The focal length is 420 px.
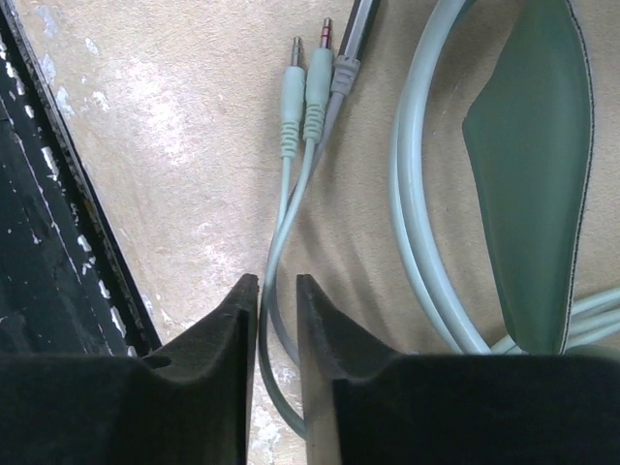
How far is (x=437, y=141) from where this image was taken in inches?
6.37

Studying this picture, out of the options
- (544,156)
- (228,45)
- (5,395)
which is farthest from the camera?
(228,45)

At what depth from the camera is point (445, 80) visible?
15.9cm

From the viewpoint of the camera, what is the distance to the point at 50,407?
0.030m

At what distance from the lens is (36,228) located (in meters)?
0.168

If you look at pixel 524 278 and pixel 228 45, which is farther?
pixel 228 45

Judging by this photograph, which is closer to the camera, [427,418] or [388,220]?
[427,418]

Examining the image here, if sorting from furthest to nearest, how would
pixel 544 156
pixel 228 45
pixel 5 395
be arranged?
pixel 228 45 > pixel 544 156 > pixel 5 395

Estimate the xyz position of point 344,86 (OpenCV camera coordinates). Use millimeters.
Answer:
(12, -54, 157)

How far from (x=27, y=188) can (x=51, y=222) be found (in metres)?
0.017

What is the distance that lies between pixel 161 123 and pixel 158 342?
9.2 cm

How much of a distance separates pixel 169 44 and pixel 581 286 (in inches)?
7.26

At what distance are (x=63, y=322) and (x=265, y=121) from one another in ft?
0.396

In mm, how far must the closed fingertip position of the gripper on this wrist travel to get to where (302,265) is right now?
23

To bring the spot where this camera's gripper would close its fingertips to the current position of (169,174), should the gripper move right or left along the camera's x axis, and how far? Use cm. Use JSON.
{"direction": "left", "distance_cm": 4.5}

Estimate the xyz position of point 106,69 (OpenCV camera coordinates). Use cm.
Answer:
(-8.1, -6.5, 16.3)

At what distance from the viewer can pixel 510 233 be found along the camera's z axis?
0.117 m

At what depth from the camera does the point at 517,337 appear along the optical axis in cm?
11.9

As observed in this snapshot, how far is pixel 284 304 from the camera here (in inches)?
6.76

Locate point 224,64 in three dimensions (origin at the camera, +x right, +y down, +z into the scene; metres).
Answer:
(-0.033, -0.065, 0.161)

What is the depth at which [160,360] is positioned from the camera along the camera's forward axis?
7.2 cm

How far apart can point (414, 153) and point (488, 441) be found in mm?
93

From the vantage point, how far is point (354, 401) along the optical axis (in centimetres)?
4.5

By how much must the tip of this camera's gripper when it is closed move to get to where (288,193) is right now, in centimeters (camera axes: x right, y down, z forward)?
(0.4, -3.3, 1.2)

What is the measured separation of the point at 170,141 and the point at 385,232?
9.2 cm

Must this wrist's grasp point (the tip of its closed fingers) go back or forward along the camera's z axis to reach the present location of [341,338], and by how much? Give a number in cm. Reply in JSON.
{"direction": "back", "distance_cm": 6.1}

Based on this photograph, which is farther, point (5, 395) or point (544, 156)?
point (544, 156)
